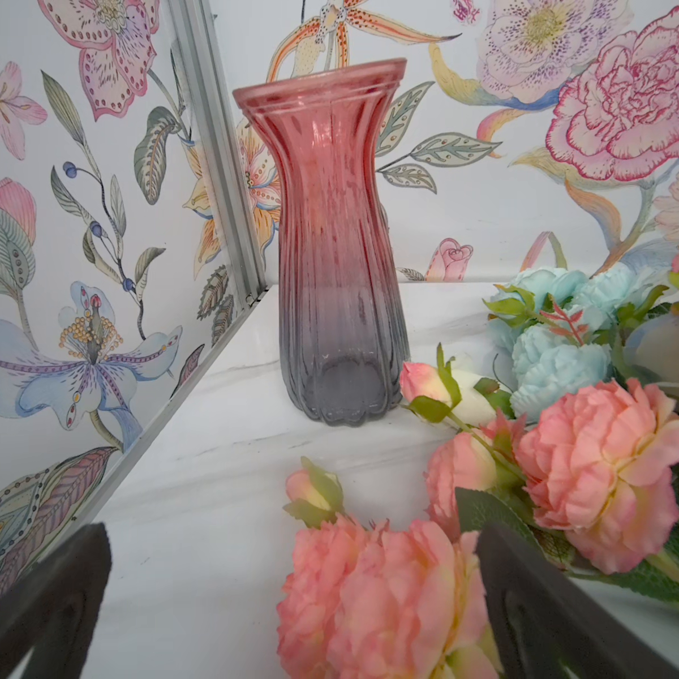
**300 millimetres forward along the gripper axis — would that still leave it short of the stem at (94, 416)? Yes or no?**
No.

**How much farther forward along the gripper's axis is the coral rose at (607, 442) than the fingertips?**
46 millimetres.

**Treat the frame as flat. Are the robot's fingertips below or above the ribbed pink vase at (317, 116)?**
Below.

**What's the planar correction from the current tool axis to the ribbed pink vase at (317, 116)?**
Right: 12 millimetres, up: 92 millimetres.

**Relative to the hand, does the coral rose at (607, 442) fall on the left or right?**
Right.

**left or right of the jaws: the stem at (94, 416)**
Left.

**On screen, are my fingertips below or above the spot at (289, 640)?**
Above.

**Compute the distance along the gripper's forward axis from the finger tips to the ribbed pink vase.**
161 millimetres.

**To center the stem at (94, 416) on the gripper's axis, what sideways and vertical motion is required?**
Left: 183 millimetres, down: 133 millimetres.

